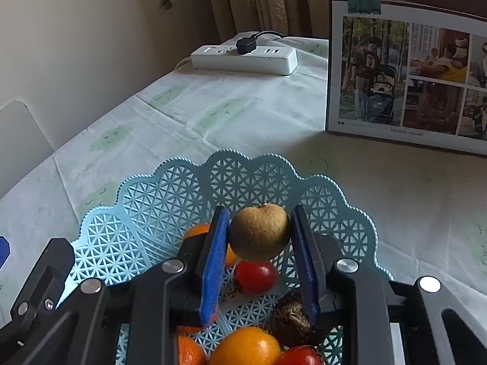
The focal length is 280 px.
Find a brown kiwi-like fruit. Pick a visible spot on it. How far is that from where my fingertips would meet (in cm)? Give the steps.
Where the fingertips would meet: at (261, 219), depth ≈ 12.9 cm
Brown kiwi-like fruit: at (258, 235), depth ≈ 10.9 cm
Forward = object depth − fingertip depth = 10.9 − 12.9 = -2.0 cm
Right of the fingertips ≈ -0.2 cm
Down from the fingertips ≈ 0.1 cm
Straight-line distance = √(forward² + right² + down²) = √((-2.0)² + (-0.2)² + 0.1²) = 2.0 cm
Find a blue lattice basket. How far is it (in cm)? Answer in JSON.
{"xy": [123, 239], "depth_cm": 19.3}
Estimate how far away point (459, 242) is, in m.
0.172
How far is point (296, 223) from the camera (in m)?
0.106
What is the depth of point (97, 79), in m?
0.627
